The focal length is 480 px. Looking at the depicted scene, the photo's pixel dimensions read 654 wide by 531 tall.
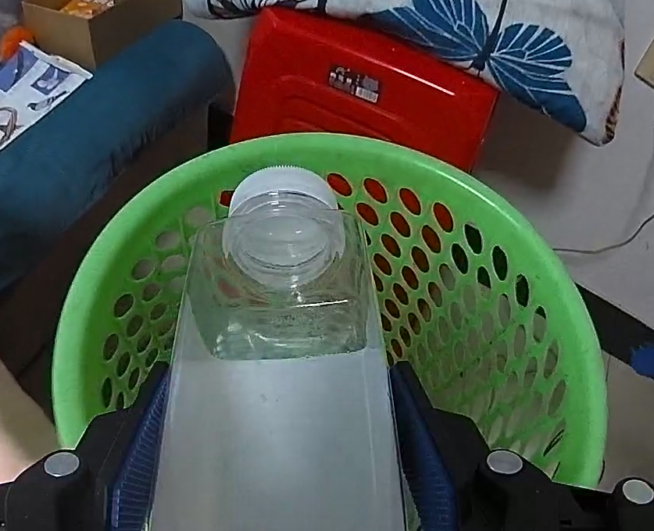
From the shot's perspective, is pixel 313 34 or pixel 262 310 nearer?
pixel 262 310

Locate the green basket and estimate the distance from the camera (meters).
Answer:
(552,283), 0.253 meters

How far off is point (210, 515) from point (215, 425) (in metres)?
0.02

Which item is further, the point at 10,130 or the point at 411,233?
the point at 10,130

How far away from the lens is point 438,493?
0.08m

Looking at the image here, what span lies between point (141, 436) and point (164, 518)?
0.02 m

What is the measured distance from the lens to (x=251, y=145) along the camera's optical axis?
26.4cm

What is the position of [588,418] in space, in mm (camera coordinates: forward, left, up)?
(206, -132, -76)

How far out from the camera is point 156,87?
746 millimetres

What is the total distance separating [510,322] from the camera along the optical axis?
0.933 ft

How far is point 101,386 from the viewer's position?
7.39 inches

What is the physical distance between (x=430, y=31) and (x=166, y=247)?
33.8 cm

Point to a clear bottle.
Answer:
(275, 500)

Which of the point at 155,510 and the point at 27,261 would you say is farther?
the point at 27,261

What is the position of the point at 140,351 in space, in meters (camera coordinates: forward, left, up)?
(0.248, 0.102, -0.048)

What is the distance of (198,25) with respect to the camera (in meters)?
0.85

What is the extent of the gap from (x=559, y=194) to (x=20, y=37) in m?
1.05

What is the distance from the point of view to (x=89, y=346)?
0.18m

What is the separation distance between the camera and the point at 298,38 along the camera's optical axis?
1.510 ft
